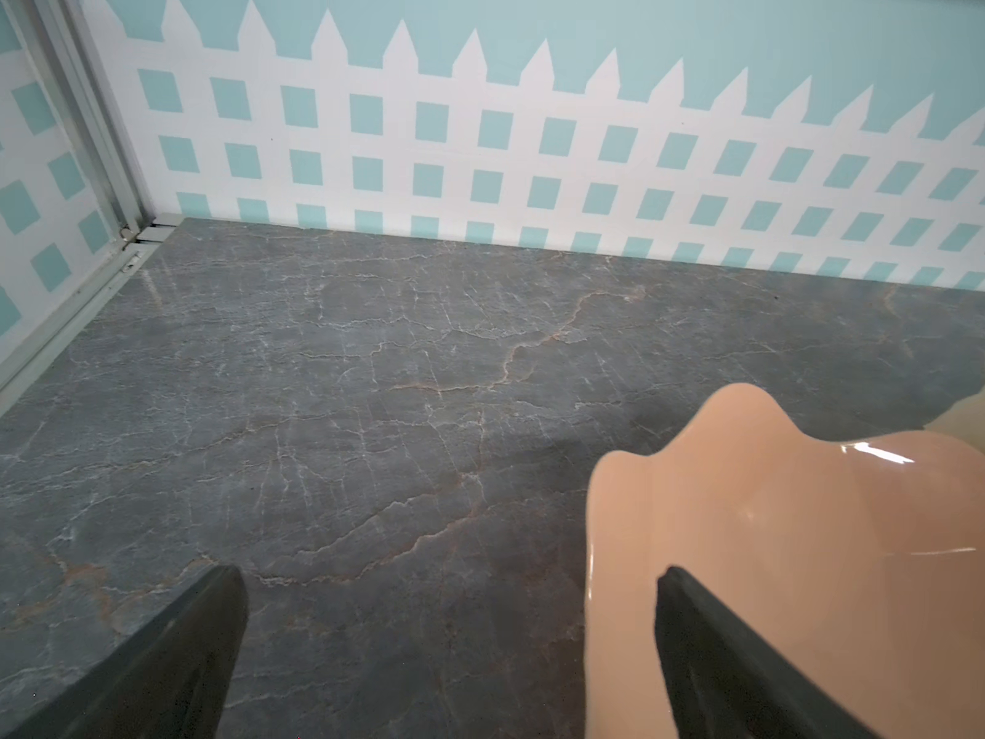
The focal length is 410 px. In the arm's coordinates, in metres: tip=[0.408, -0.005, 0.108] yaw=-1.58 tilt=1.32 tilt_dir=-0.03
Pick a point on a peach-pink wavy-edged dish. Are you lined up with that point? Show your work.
Peach-pink wavy-edged dish: pixel (774, 544)
Going straight down, the gripper lands at: (415, 703)
Gap right in the picture: about 0.168 m
Gap up in the picture: about 0.055 m
Picture right, in the arm's axes = (cos(yaw), sin(yaw)) = (cos(-1.58), sin(-1.58)) = (-0.009, -1.000)
Picture up, in the arm's axes = (-sin(yaw), cos(yaw)) = (1.000, -0.009)
Move = gap right * picture right + gap up * picture up = 0.168 * (-0.009, -1.000) + 0.055 * (1.000, -0.009) = (0.053, -0.168) m
New position = tip + move = (0.408, -0.005) + (0.053, -0.168) = (0.461, -0.173) m
Distance to move = sqrt(0.053^2 + (-0.168)^2) = 0.176 m
Lined up (within 0.02 m)? 0.176 >= 0.02, so no
